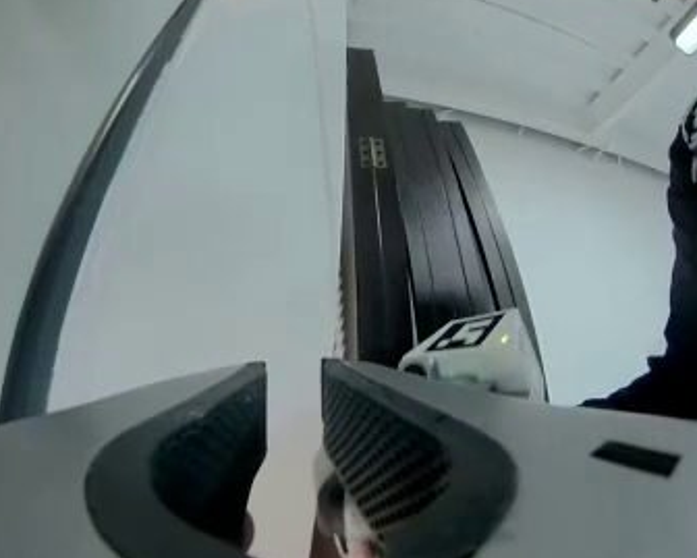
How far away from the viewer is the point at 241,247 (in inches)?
10.79

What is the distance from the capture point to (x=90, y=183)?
229 mm

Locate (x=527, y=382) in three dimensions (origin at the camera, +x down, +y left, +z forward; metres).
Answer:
(0.063, -0.106, 0.180)

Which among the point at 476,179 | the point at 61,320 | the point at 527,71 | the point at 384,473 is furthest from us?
the point at 527,71

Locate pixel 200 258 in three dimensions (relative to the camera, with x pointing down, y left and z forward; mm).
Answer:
(-16, 134, 263)

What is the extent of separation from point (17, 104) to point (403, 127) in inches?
23.41

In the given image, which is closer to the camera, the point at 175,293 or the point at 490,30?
the point at 175,293

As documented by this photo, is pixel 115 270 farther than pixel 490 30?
No

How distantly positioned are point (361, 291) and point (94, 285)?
276mm

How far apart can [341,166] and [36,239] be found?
0.305 metres

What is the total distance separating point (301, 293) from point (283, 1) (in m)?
0.468

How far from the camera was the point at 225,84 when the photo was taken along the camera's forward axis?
0.312 meters

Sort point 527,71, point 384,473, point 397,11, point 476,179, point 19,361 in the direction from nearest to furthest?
point 384,473, point 19,361, point 476,179, point 397,11, point 527,71

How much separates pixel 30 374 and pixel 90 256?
122mm

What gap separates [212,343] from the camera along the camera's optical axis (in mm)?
251

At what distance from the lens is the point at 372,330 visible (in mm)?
352

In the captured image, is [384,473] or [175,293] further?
[175,293]

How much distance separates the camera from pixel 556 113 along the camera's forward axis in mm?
1849

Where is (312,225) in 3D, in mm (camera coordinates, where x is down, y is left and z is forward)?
(-51, 34, 294)

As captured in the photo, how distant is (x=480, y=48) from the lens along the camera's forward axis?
145.1 cm

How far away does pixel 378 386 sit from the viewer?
10.2 cm

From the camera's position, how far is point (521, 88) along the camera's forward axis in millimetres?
1698

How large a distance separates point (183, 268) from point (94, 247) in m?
0.096
